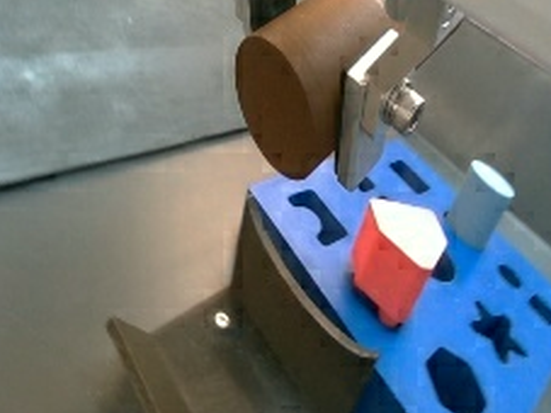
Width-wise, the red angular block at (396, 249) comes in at 53 millimeters.
